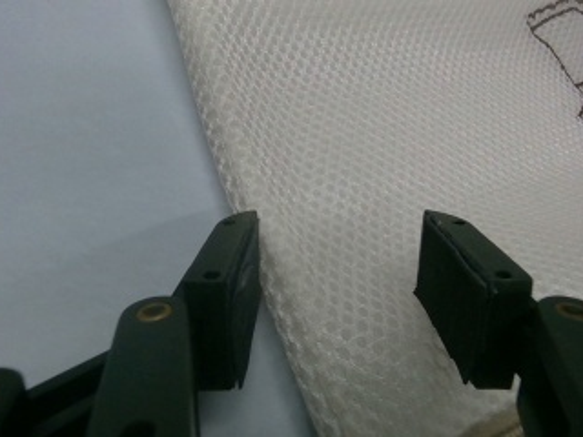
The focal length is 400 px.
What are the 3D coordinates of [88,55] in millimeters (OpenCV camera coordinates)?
(-66, -53, 130)

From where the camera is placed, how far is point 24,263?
10.1 centimetres

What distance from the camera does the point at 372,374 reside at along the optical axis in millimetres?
90

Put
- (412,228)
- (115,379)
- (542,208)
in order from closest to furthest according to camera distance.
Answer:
(115,379), (412,228), (542,208)

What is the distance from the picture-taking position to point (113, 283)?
0.343 feet

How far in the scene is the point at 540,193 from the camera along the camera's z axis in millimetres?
156

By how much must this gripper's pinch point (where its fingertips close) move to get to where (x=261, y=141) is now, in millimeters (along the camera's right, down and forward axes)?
(-21, -30, 2)

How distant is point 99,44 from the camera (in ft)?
0.43

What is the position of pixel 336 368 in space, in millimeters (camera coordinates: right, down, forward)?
(10, 34, 90)

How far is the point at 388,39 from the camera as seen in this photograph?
0.524 ft

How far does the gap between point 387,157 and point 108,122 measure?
0.292 feet

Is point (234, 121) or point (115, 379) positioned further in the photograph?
point (234, 121)

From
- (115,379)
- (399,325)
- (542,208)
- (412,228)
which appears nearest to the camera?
(115,379)

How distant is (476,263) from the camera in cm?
7.3

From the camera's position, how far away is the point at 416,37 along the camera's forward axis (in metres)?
0.17

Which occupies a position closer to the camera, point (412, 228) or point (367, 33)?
point (412, 228)

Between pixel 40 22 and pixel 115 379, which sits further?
pixel 40 22

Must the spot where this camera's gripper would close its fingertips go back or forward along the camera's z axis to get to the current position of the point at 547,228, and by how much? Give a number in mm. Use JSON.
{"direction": "forward", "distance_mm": 29}

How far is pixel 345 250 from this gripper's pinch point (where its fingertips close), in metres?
0.007

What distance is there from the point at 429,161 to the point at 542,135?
0.233 ft

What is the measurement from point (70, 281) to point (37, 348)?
0.056ft

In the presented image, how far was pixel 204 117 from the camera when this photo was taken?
0.12 metres

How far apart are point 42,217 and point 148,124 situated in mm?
41

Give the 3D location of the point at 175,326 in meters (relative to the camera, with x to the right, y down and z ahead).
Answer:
(-0.018, 0.017, 0.061)

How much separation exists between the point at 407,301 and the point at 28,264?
97 millimetres

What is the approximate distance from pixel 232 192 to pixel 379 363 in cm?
5.5

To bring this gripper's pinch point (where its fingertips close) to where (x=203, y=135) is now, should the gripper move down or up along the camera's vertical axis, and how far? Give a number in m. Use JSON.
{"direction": "up", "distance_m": 0.032}
